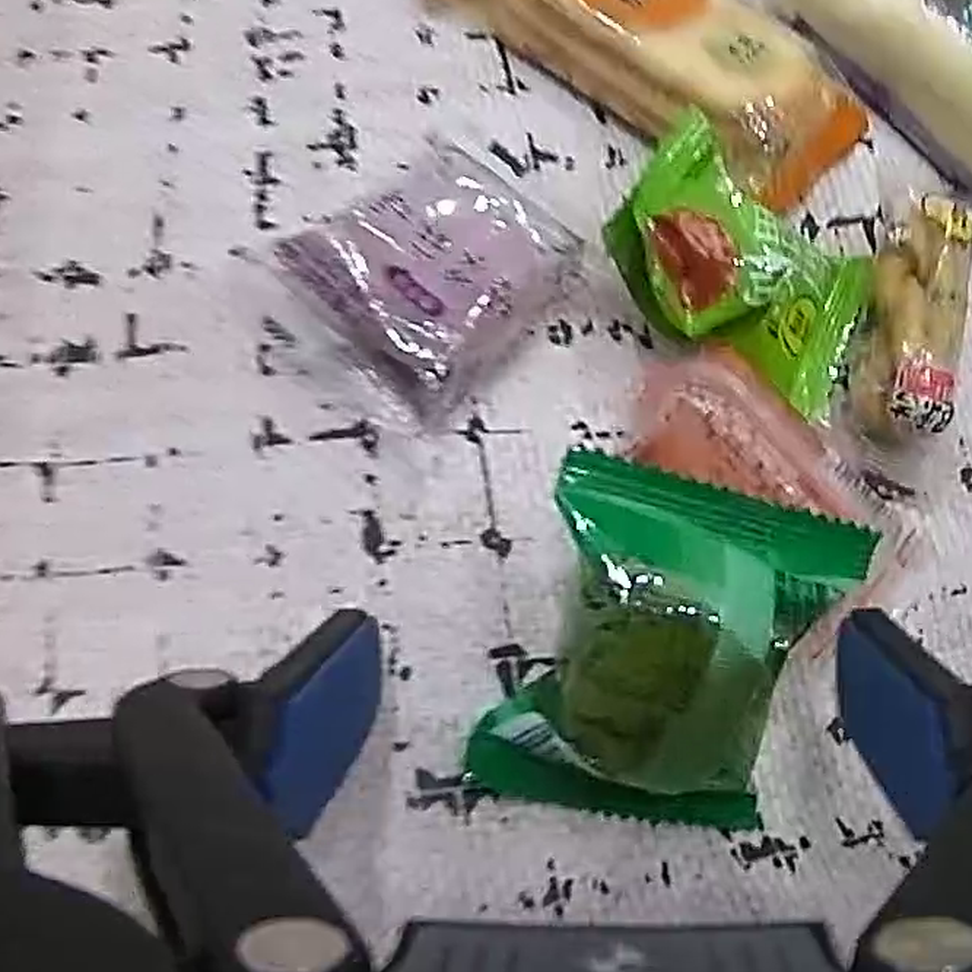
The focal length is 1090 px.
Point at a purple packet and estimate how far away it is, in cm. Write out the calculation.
Position in the image: (422, 275)
Opposite edges: (344, 346), (514, 192)
Size in pixels = √((514 − 344)² + (346 − 192)²) = 229 px
Real size ≈ 4.3 cm
Distance from the camera = focal length × real size ÷ size in pixels = 1090 × 4.3 ÷ 229 = 20.5 cm
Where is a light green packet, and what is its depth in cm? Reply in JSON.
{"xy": [729, 260], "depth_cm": 20.3}
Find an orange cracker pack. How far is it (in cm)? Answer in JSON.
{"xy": [641, 19], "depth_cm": 23.2}
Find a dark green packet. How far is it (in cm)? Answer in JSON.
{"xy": [677, 639], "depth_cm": 14.9}
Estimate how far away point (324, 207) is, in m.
0.219
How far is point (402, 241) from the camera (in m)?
0.192
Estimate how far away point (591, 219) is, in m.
0.231
